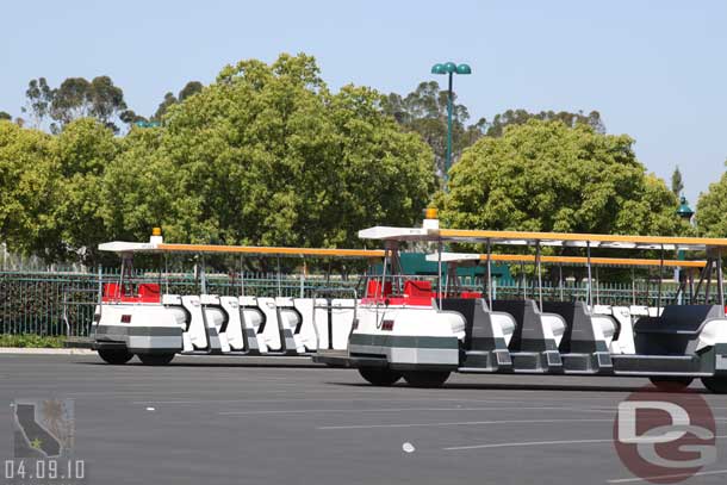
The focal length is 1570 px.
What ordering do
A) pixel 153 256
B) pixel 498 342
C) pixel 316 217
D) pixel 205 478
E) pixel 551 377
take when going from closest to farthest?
pixel 205 478 < pixel 498 342 < pixel 551 377 < pixel 153 256 < pixel 316 217

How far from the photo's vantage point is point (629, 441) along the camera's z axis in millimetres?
14406

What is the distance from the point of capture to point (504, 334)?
76.5 feet

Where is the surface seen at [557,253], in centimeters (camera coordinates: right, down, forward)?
(659, 37, 5350)

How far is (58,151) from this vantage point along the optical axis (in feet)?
217

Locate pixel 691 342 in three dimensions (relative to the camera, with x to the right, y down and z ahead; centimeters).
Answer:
(496, 151, 2372)

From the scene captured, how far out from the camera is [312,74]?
54312mm

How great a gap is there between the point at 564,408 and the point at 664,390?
6224mm

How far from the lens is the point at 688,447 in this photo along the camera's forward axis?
45.6 ft

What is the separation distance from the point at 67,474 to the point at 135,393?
9.06 m

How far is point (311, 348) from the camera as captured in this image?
30.1 m

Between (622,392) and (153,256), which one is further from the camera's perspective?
(153,256)

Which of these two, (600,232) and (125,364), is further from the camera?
(600,232)

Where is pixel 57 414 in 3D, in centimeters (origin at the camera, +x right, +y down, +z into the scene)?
(-229, 129, 1177)

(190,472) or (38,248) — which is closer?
(190,472)

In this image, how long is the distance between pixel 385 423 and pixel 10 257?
49.1 m

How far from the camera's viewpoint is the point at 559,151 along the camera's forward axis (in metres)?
57.0

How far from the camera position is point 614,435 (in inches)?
596

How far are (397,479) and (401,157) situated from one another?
44.5 metres

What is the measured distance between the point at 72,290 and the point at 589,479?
23852mm

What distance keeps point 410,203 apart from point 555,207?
5204 millimetres

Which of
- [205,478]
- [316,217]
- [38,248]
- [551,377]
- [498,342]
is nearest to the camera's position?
[205,478]

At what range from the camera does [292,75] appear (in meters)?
54.0
